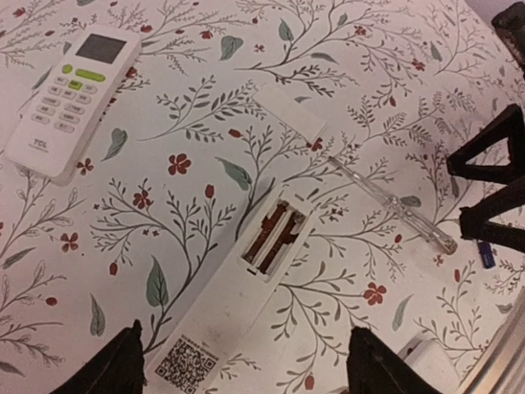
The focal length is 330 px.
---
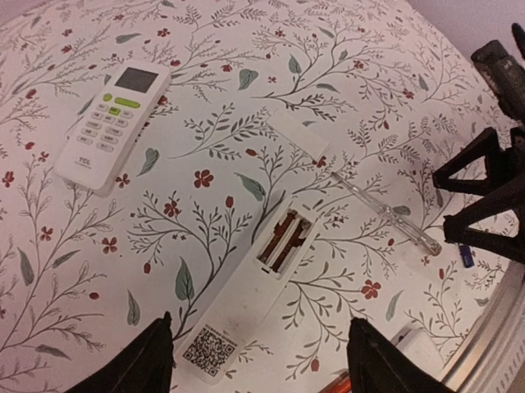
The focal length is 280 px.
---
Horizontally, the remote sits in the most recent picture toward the left.
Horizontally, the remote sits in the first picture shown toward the left.
